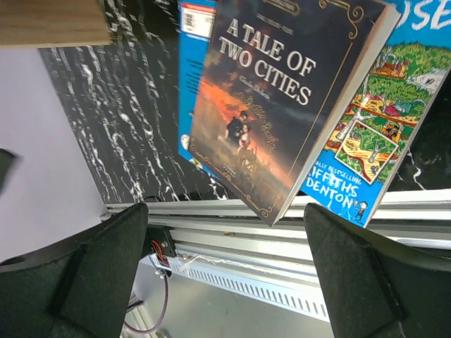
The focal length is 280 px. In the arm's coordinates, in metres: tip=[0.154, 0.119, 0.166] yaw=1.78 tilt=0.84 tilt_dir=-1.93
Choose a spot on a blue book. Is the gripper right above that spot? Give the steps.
Blue book: at (351, 175)
Going straight down, the gripper lands at: (333, 143)
Offset right in the picture ~ 0.021 m
Offset up in the picture ~ -0.023 m
Picture right, in the arm's axes = (cos(yaw), sin(yaw)) = (cos(1.78), sin(1.78)) = (-0.208, 0.978)
Picture up, in the arm's axes = (-sin(yaw), cos(yaw)) = (-0.978, -0.208)
Move = offset right * picture right + offset up * picture up = 0.021 * (-0.208, 0.978) + (-0.023) * (-0.978, -0.208) = (0.018, 0.025) m
Goal = tip + move = (0.154, 0.119) + (0.018, 0.025) = (0.172, 0.144) m
Distance to move = sqrt(0.018**2 + 0.025**2) = 0.031 m
Lined up (within 0.02 m)? 0.031 >= 0.02, so no
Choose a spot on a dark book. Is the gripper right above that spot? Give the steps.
Dark book: at (287, 65)
Going straight down, the gripper lands at: (333, 143)
Offset right in the picture ~ -0.036 m
Offset up in the picture ~ 0.064 m
Picture right, in the arm's axes = (cos(yaw), sin(yaw)) = (cos(1.78), sin(1.78)) = (-0.208, 0.978)
Picture up, in the arm's axes = (-sin(yaw), cos(yaw)) = (-0.978, -0.208)
Move = offset right * picture right + offset up * picture up = -0.036 * (-0.208, 0.978) + 0.064 * (-0.978, -0.208) = (-0.055, -0.049) m
Goal = tip + move = (0.154, 0.119) + (-0.055, -0.049) = (0.099, 0.070) m
Distance to move = sqrt((-0.055)**2 + (-0.049)**2) = 0.074 m
Lined up (within 0.02 m)? 0.074 >= 0.02, so no
